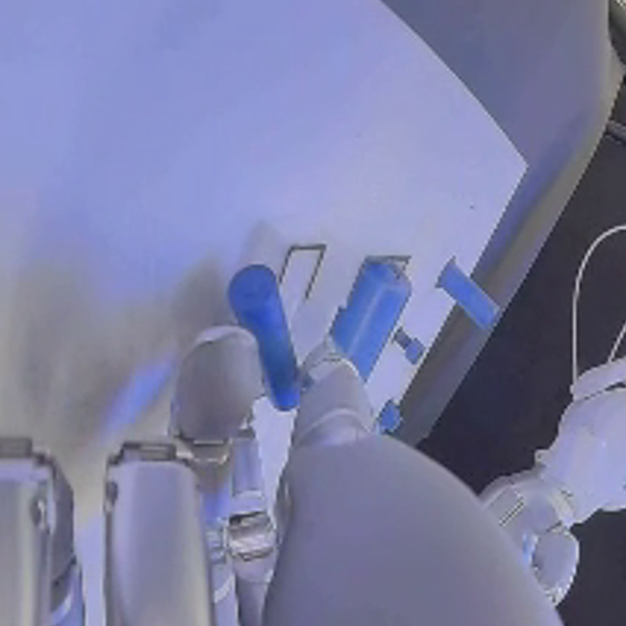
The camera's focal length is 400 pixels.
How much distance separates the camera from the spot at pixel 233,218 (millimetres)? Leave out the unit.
118
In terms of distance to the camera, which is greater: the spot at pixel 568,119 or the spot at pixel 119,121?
spot at pixel 568,119
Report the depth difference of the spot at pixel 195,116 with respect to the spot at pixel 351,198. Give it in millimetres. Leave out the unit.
-64
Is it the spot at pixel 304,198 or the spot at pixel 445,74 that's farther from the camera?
spot at pixel 445,74
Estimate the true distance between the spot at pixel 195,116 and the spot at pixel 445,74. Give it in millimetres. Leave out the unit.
119
